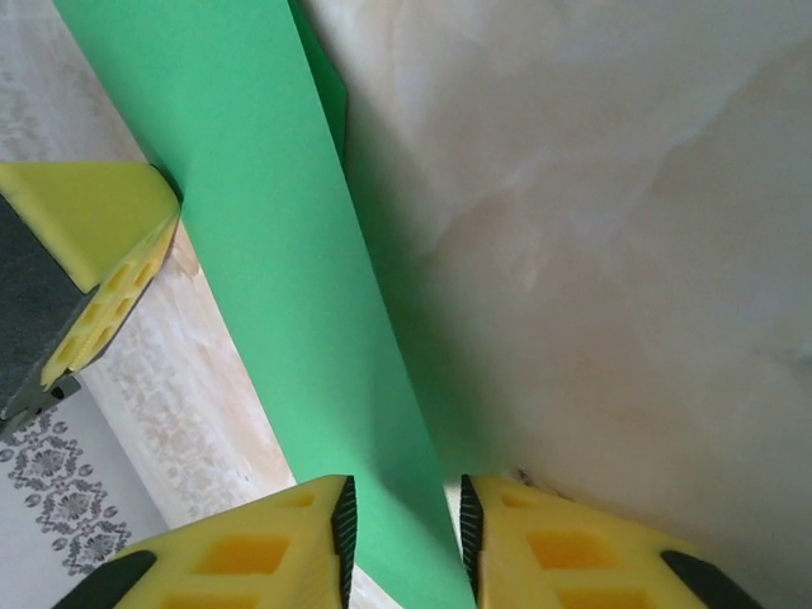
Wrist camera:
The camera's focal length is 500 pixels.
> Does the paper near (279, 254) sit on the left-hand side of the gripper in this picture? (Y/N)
Y
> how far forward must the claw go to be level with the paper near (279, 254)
Estimated 1.6 inches.
